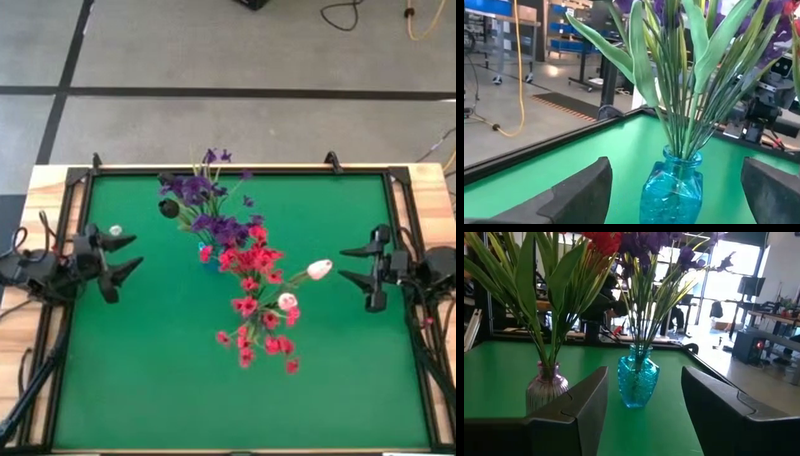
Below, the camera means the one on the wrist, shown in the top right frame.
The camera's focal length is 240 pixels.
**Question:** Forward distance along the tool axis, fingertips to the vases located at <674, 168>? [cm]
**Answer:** 14.3

